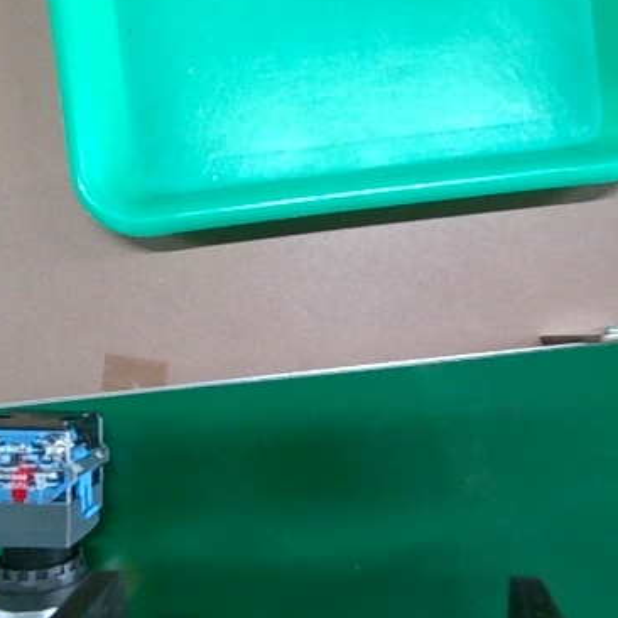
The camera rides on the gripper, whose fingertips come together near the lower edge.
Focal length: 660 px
What lateral offset do the fingertips have to make up to be aligned with the green tray seen at column 247, row 83 in centimeters? Round it.
Best guess: 4 cm left.
Along the direction of approach, how far does the green tray seen at column 247, row 83 lie ahead of the tips in centimeters? Round it.
15 cm ahead.
